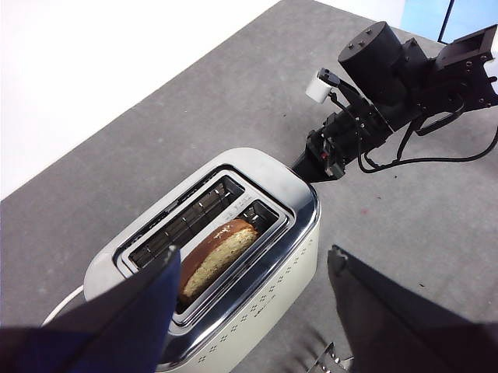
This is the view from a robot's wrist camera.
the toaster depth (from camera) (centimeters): 40.3
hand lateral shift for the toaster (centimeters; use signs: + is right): -1.0
